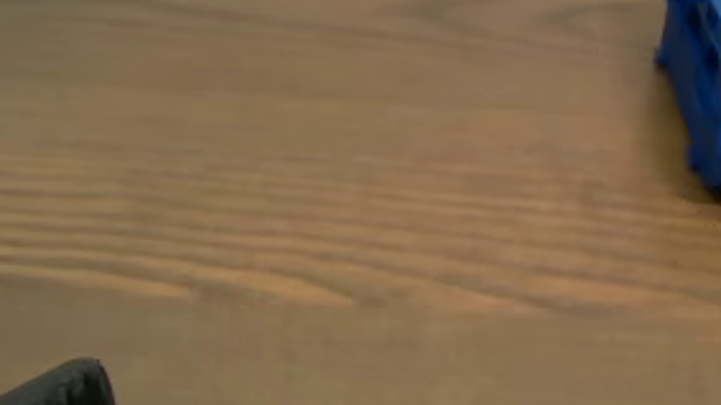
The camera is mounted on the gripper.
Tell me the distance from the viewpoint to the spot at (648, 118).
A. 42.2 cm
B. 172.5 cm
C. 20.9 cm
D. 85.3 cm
A
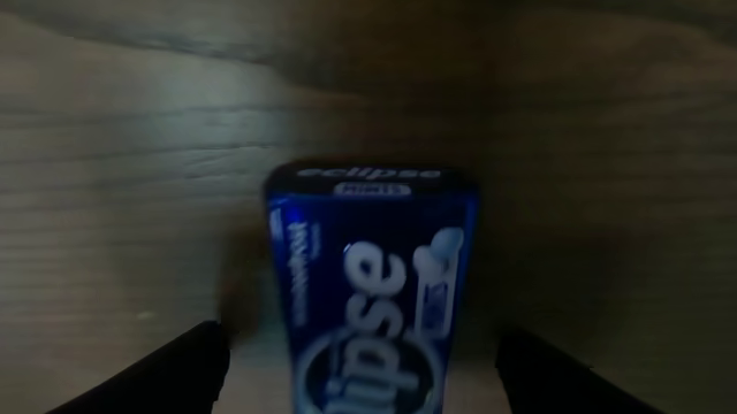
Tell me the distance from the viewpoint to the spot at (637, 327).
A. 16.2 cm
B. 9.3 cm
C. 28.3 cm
B
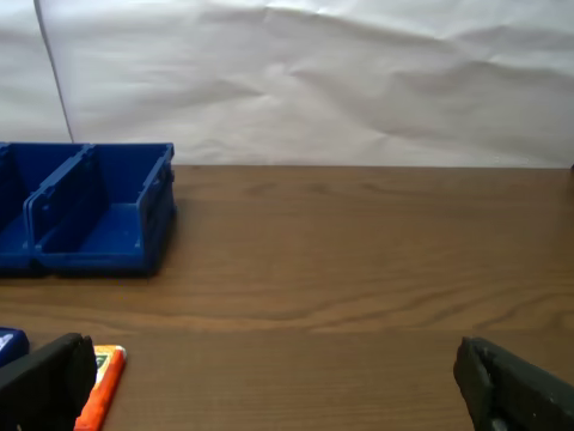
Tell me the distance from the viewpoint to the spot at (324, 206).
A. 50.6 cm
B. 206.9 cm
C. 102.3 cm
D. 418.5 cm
A
